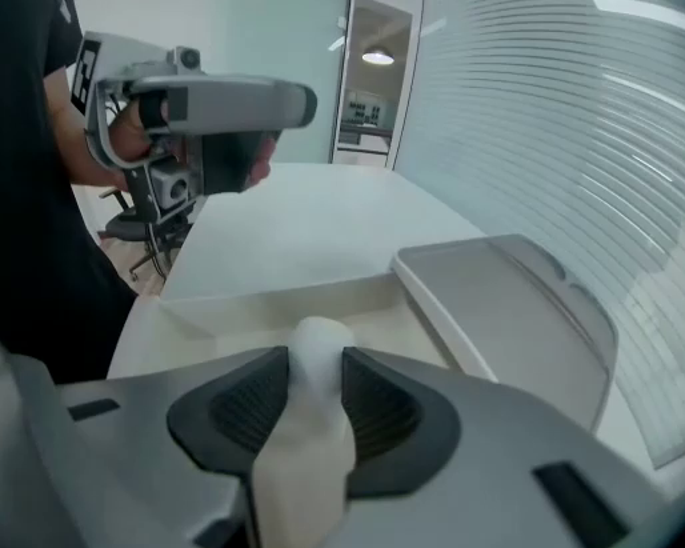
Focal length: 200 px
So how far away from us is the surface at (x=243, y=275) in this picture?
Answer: ~27 cm.
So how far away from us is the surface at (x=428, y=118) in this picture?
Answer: ~51 cm.
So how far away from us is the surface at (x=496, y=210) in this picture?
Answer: ~42 cm.
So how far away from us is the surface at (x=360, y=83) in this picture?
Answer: ~171 cm.
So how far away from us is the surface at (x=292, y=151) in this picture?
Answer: ~147 cm.
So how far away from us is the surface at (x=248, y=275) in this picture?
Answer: ~27 cm.
